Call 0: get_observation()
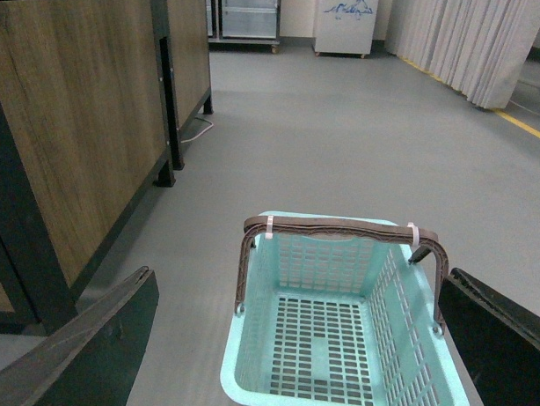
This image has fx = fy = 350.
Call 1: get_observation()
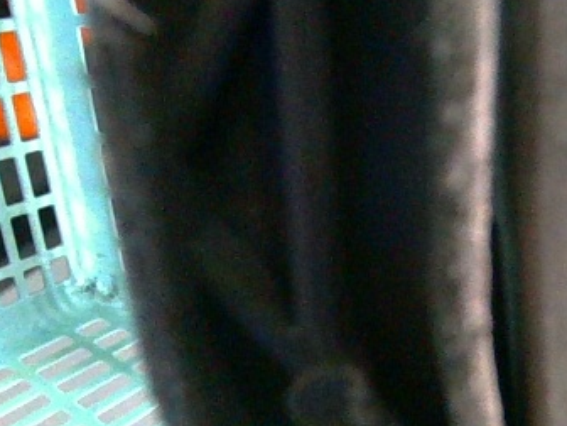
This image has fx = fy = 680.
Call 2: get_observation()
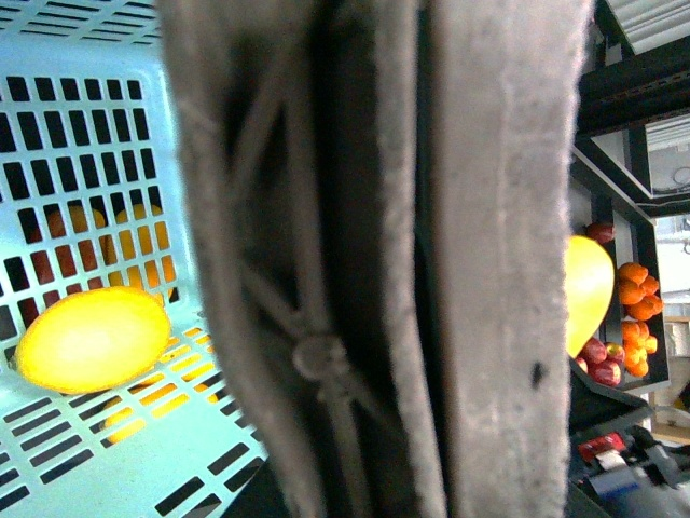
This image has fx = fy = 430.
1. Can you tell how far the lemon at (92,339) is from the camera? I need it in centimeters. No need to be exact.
24 cm
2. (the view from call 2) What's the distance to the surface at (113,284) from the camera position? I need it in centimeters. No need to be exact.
30 cm
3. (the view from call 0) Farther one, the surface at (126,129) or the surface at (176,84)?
The surface at (176,84)
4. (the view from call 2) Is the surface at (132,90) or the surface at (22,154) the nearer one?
The surface at (22,154)
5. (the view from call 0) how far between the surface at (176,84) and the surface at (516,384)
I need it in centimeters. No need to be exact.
129 cm
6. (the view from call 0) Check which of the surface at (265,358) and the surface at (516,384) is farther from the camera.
The surface at (265,358)
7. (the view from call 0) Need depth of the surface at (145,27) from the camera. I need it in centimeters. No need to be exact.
94 cm
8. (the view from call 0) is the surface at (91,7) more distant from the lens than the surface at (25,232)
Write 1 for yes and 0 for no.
1
